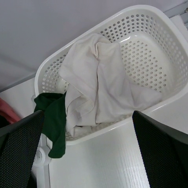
Q: lateral offset of the basket at (x=184, y=51) from the end effector's fingertips. (in cm) No need to be exact. Count right as positive.
18

What is the projected distance from the fingertips to the basket at (x=184, y=51) along the approach direction? (in cm) No need to be exact.
17

